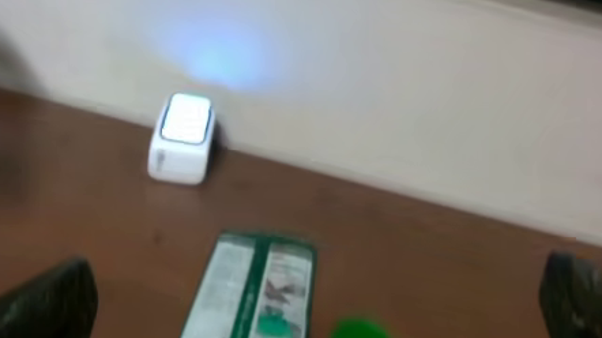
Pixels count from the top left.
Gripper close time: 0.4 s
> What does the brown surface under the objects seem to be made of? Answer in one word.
Wood
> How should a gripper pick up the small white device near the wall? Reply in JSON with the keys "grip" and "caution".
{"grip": "close gently on two opposite sides of the white body", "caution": "avoid pressing on the lit face or bumping the wall"}
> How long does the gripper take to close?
The gripper takes 0.4 s to close.
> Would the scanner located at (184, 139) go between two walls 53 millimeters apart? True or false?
false
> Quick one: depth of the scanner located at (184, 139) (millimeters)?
The camera is 690 millimeters from the scanner located at (184, 139).
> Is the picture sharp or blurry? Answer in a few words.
Blurry and soft overall.
